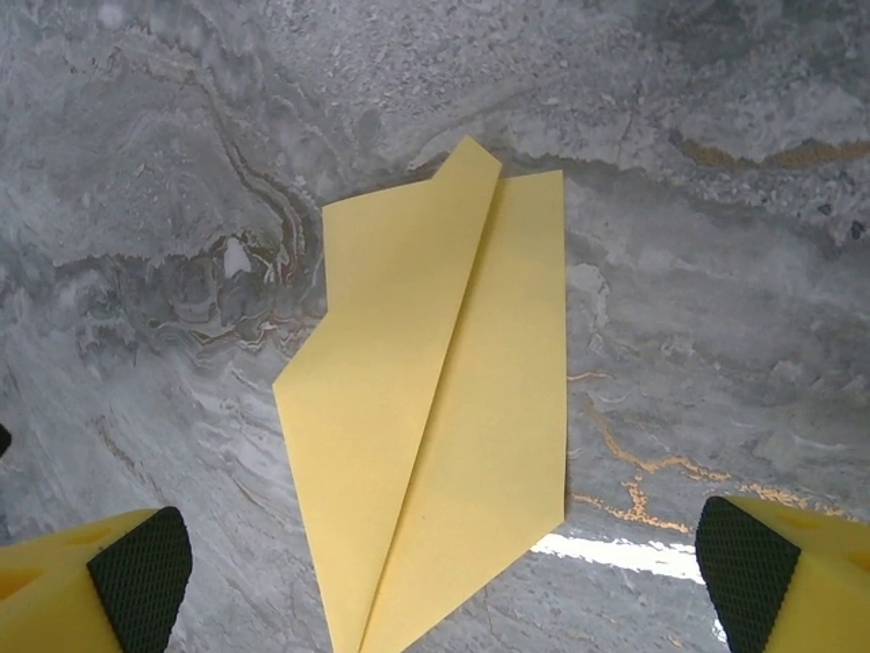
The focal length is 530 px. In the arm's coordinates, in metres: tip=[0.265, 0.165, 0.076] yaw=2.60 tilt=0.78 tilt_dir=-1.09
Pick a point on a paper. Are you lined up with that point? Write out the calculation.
Paper: pixel (422, 400)
Going straight down, the gripper lands at: (594, 444)
Offset right in the picture ≈ -0.058 m
Offset up in the picture ≈ 0.006 m
Picture right, in the arm's axes = (cos(yaw), sin(yaw)) = (cos(2.60), sin(2.60)) = (-0.857, 0.516)
Picture up, in the arm's axes = (-sin(yaw), cos(yaw)) = (-0.516, -0.857)
Move = offset right · picture right + offset up · picture up = -0.058 · (-0.857, 0.516) + 0.006 · (-0.516, -0.857) = (0.047, -0.035) m
Target = tip + move = (0.265, 0.165) + (0.047, -0.035) = (0.312, 0.130) m
Distance to move = √(0.047² + (-0.035)²) = 0.059 m
Lined up (within 0.02 m)? 0.059 ≥ 0.02, so no
